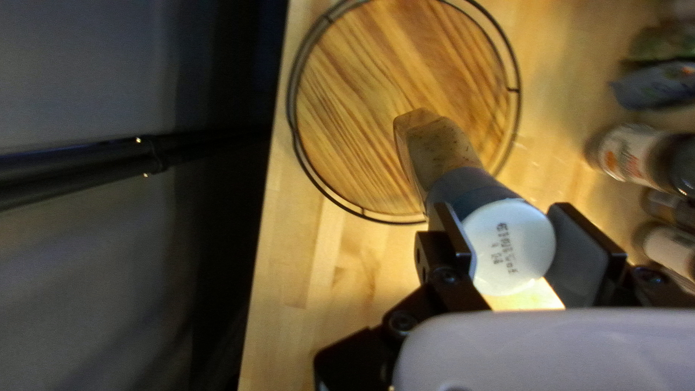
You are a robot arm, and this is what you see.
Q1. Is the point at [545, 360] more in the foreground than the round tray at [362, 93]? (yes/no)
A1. Yes

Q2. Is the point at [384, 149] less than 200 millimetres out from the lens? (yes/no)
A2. No

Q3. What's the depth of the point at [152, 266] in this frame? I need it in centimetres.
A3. Estimated at 54.1 centimetres.

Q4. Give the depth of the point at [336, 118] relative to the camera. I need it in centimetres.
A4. Around 41.7 centimetres.

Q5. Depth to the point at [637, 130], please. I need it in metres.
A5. 0.376 metres, roughly.

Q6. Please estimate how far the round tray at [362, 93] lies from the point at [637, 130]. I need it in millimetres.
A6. About 276 millimetres.

